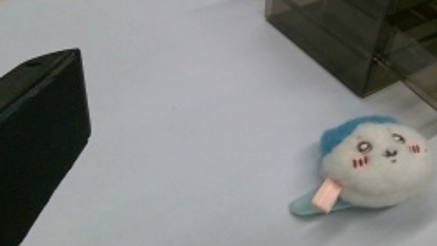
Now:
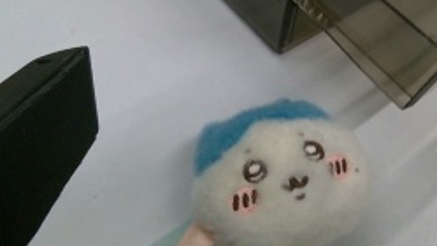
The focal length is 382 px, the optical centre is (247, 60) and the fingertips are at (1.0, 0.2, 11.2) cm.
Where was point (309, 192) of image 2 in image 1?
[398, 159]
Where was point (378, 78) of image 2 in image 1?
out of view
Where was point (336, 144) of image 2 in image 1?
[411, 137]
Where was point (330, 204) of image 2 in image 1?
[411, 166]
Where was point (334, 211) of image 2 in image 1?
[414, 171]
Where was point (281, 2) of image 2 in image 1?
[366, 61]
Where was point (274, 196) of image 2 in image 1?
[378, 160]
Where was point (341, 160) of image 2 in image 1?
[415, 145]
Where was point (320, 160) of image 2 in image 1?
[403, 144]
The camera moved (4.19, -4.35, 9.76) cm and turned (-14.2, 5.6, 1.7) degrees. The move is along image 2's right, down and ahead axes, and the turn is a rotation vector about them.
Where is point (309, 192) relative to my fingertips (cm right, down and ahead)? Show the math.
Same point in image 1: (398, 159)
Lens distortion: small
With the camera's turn undone = (398, 159) rotated by (14.2, -5.6, -1.7) degrees = (354, 57)
Shift in y = 57 - 192 = -135 px
Pixels from centre = 57 - 60 = -3 px
Depth = (focal length · move down - pixels from centre · move ahead) / shift = (382 · (-4.35) - (-3) · 9.76) / (-135) = (-1661.7 - (-29.28)) / (-135) = -1632.42 / (-135) = 12.1 cm
Right of the camera = (x - centre x) · depth / focal length = (309 - 247) · 12.1 / 382 = 2.0 cm
Down from the camera = (y - centre y) · depth / focal length = (192 - 60) · 12.1 / 382 = 4.2 cm
From the fingertips = (right, down, depth) - fingertips = (2.0, 4.2, 12.1) - (1.0, 0.2, 11.2) = (1.0, 4.0, 0.9) cm
Between the fingers? no
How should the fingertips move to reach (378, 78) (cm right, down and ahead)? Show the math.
Same point in image 1: out of view, so can't triangulate
Depth ≈ 14.9 cm
Right of the camera = (x - centre x) · depth / focal length = (378 - 247) · 14.9 / 382 = 5.1 cm
Down from the camera = (y - centre y) · depth / focal length = (78 - 60) · 14.9 / 382 = 0.7 cm
From the fingertips = (right, down, depth) - fingertips = (5.1, 0.7, 14.9) - (1.0, 0.2, 11.2) = (4.1, 0.5, 3.7) cm
Between the fingers? no
